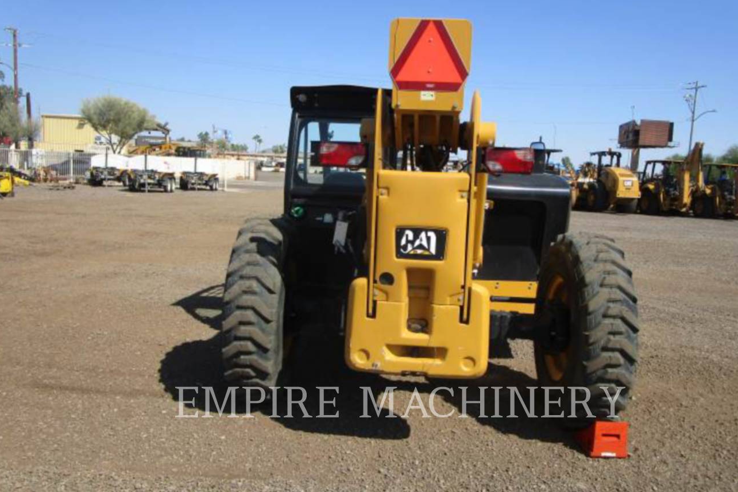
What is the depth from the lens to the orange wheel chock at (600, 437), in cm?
390.2
